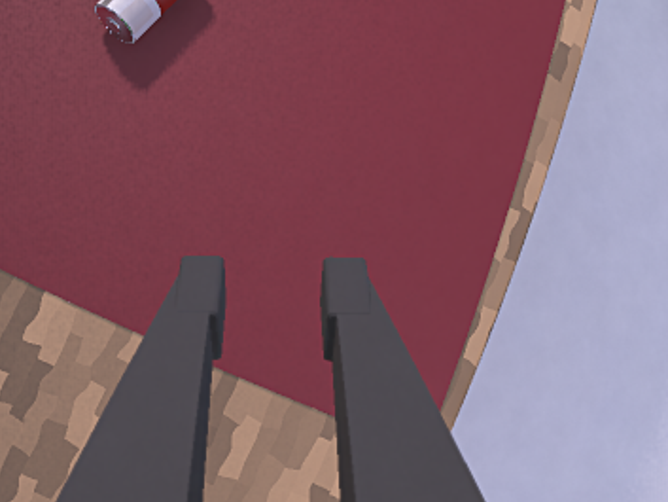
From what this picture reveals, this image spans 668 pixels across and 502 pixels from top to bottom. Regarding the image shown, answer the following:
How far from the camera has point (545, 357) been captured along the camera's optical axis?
118.6cm

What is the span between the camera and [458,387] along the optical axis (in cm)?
31.4

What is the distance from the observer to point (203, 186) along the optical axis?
29.8 cm

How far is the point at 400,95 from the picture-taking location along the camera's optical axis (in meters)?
0.331

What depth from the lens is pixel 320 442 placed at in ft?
0.963

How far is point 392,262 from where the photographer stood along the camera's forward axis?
0.315 meters

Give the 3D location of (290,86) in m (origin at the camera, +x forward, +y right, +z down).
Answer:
(0.317, -0.021, -0.080)

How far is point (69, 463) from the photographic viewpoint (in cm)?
26.4

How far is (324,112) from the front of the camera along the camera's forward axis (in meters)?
0.319

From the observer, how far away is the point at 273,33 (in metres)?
0.320
